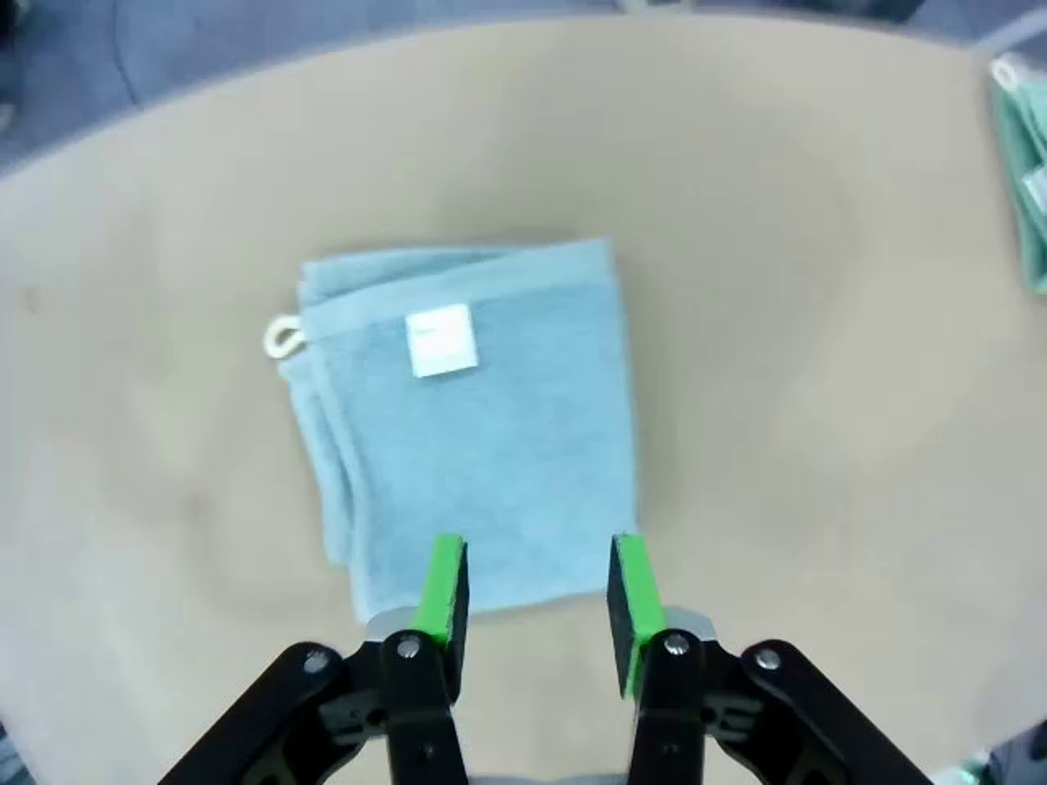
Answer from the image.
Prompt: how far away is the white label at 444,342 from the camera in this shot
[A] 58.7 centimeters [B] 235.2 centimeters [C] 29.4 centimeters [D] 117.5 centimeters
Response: [C] 29.4 centimeters

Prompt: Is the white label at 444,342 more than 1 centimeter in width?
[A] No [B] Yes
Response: [B] Yes

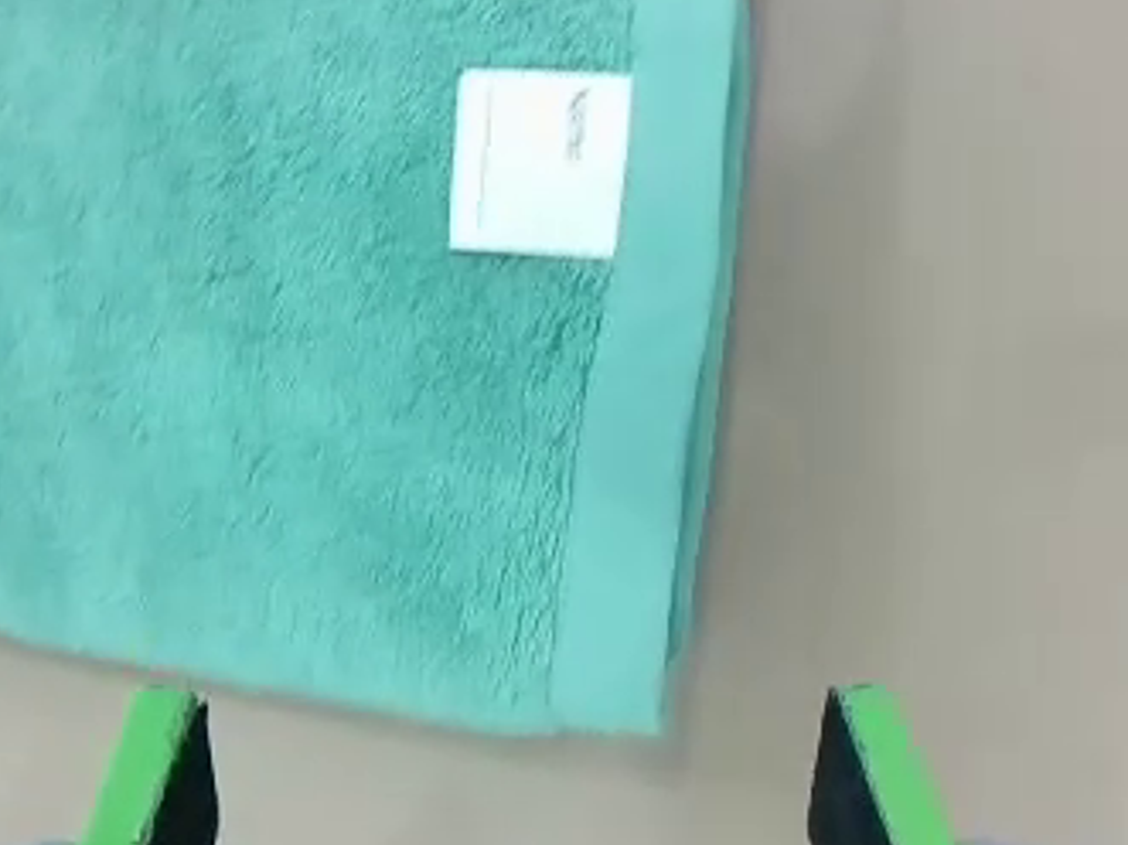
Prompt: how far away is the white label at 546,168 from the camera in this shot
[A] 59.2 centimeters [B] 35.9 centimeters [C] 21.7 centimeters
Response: [C] 21.7 centimeters

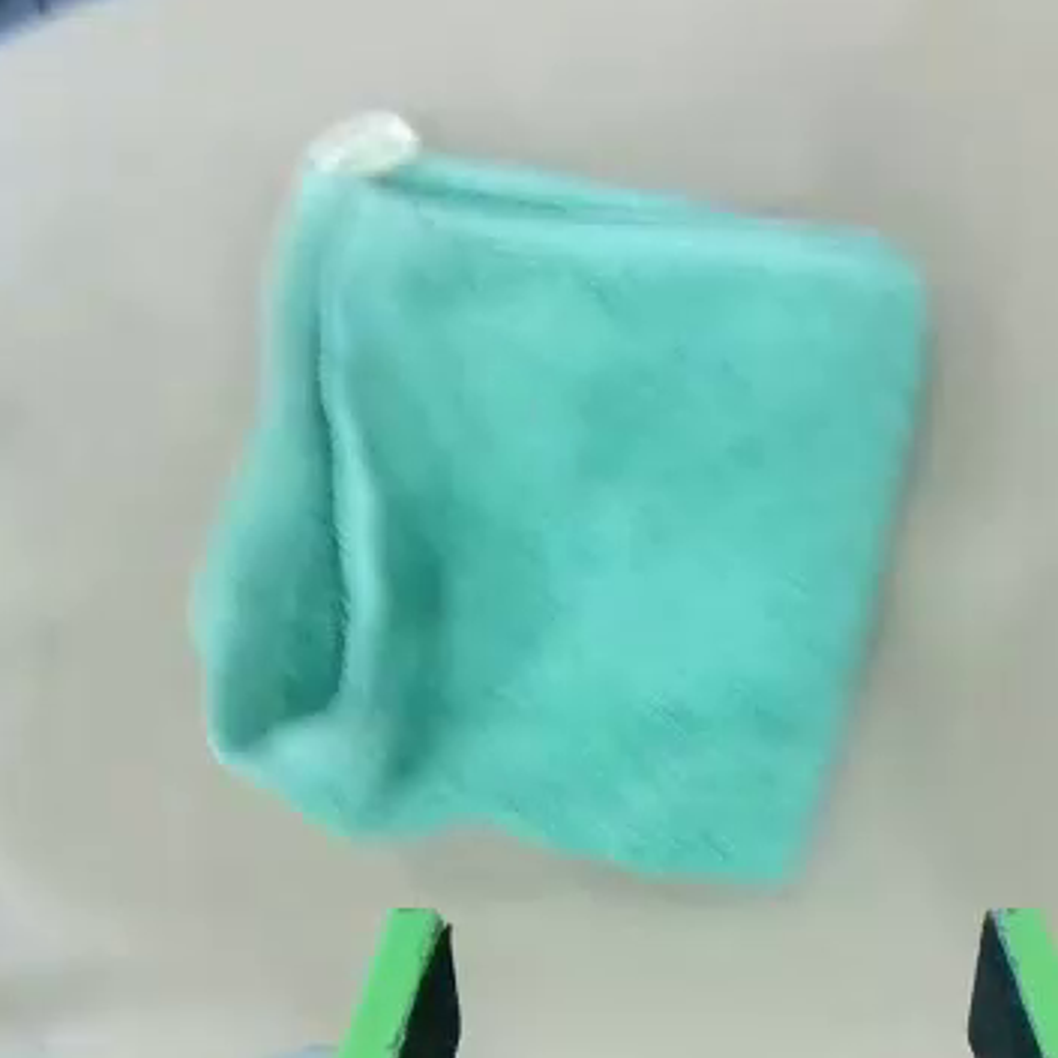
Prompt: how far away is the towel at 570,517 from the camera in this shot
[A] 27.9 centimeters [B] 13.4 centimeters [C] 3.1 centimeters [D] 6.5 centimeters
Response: [A] 27.9 centimeters

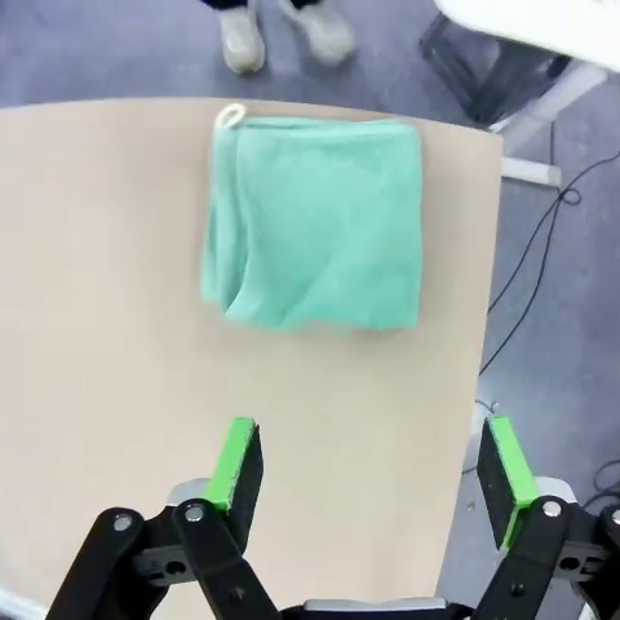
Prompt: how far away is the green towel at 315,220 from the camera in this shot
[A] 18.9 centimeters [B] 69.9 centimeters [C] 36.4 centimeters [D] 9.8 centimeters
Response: [C] 36.4 centimeters

